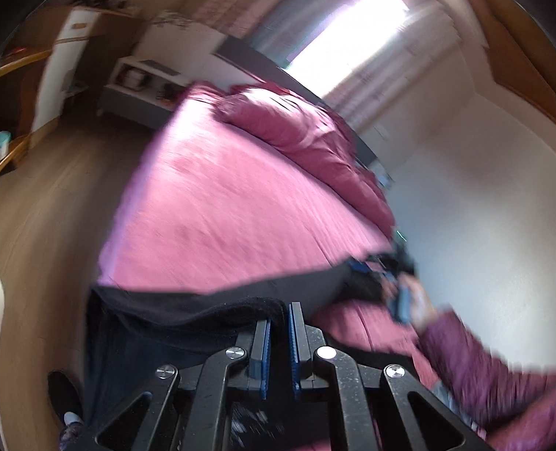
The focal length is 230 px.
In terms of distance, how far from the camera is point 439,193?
2056 mm

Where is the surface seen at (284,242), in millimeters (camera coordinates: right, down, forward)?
(16, 42, 553)

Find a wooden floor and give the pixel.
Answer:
[46,218]

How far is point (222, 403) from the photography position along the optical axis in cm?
5.1

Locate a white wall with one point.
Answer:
[487,230]

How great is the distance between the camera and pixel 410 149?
7.897ft

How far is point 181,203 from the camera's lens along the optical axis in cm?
42.3

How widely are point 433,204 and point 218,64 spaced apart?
2.465 m

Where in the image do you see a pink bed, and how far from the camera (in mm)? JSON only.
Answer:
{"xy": [229, 211], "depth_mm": 500}

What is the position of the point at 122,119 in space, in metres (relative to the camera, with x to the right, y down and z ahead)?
(-1.094, -0.787, 1.193)

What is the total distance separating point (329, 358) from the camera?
0.237ft

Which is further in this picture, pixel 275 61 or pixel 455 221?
pixel 455 221

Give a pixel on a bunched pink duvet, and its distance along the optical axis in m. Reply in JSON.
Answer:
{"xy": [302, 137], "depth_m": 1.123}

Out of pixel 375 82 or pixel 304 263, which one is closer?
pixel 304 263

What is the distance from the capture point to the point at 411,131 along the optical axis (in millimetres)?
2216

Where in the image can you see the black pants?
(196,306)

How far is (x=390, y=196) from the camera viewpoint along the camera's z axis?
259.1 centimetres

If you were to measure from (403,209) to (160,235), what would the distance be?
2.635 meters

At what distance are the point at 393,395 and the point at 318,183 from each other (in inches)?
46.97

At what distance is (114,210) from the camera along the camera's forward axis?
796 mm

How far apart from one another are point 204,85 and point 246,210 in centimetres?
115.9

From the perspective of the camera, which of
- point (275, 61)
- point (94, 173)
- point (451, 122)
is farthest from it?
point (451, 122)
